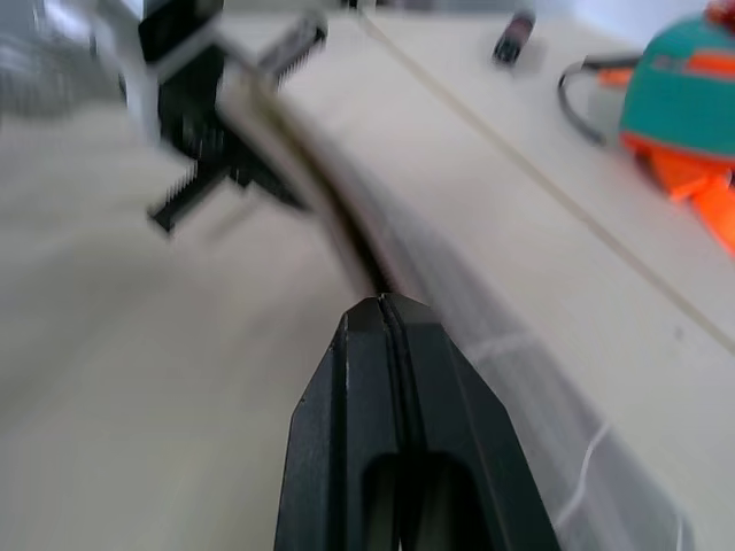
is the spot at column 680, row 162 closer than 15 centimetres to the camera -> no
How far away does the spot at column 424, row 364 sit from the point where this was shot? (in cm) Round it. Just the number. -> 7
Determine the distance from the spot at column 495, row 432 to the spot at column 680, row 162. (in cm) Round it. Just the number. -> 39
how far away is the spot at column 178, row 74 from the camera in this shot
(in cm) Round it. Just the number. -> 17
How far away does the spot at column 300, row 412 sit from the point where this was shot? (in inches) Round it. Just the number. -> 3
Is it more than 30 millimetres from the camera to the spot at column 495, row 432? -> yes
